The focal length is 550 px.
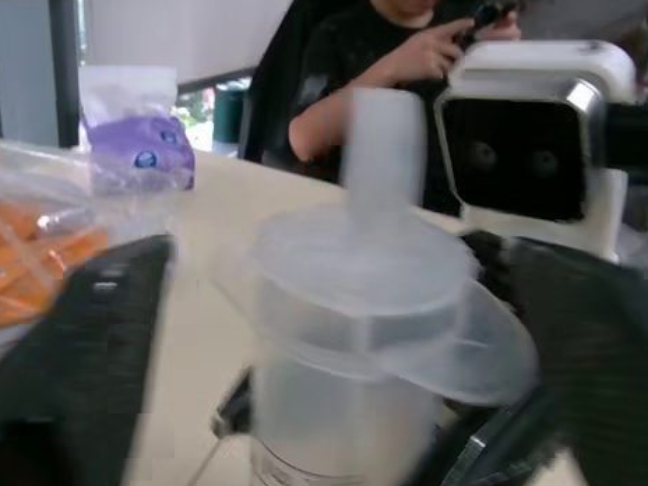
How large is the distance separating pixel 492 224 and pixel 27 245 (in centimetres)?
32.8

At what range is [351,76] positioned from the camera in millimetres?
1036

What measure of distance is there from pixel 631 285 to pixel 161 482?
29.2 centimetres

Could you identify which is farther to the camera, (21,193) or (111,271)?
(21,193)

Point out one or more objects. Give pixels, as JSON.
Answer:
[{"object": "person", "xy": [400, 30]}]

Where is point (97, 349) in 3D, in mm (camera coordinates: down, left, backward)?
(13, 28, -67)

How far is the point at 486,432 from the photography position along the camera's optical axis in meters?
0.116

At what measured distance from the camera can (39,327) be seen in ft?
0.220

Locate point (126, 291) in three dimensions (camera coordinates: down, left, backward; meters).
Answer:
(0.007, 0.028, -0.078)

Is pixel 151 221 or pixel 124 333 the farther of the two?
pixel 151 221

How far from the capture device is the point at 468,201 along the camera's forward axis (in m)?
0.177

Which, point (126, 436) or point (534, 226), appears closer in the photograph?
point (126, 436)

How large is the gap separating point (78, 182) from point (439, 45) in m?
0.680

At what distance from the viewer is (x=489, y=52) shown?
0.533 ft

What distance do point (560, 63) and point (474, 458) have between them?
0.103m

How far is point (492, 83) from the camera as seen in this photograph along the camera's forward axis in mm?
156

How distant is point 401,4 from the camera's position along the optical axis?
3.343 ft

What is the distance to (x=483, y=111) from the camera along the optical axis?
0.155 m
